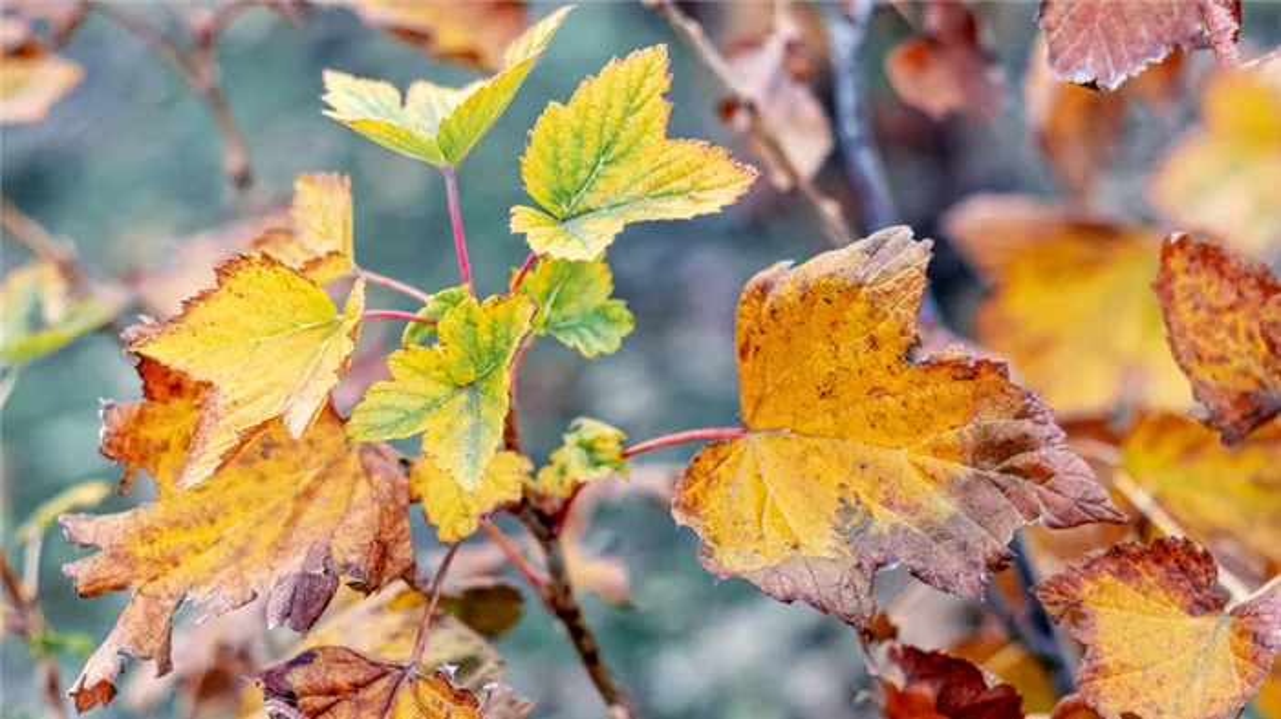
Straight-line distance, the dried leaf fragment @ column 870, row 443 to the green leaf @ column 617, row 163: 60 millimetres.
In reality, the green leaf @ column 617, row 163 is 32 millimetres wide.
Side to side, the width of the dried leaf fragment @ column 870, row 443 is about 63 millimetres.
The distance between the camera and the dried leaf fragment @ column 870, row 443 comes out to 272 millimetres.
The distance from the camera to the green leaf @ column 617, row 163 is 268 millimetres.
